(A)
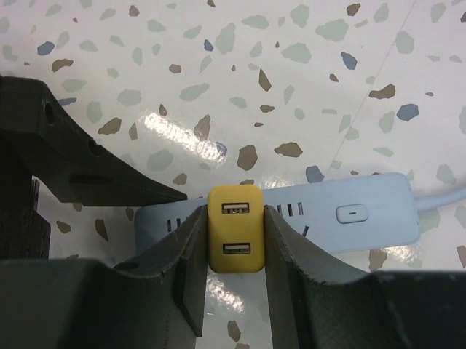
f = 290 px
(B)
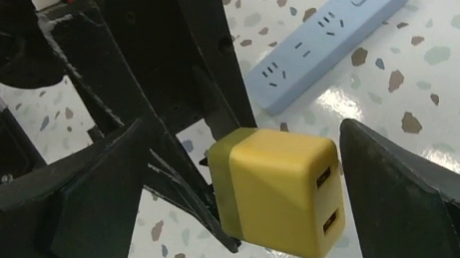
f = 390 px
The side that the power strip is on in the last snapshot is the right.
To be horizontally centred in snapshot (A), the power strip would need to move left.
